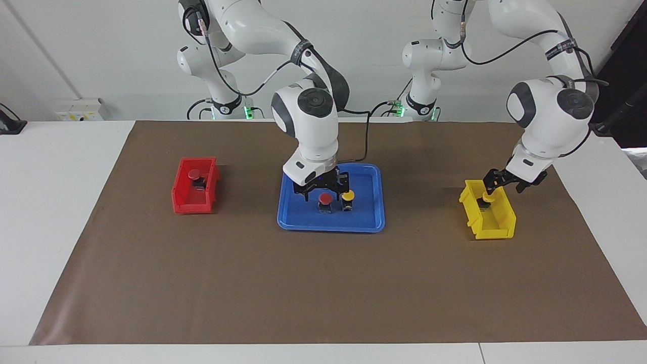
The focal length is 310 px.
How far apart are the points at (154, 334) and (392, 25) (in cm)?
160.9
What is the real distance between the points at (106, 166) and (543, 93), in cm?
131.6
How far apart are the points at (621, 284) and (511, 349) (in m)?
0.42
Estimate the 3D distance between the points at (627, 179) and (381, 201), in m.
0.92
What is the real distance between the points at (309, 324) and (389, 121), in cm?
82.6
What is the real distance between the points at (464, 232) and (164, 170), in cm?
102.4
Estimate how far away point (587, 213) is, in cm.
102.8
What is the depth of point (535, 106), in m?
0.67
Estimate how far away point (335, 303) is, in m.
0.84
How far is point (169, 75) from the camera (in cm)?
175.6
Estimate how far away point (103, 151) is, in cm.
113.3
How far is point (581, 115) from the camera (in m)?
0.60
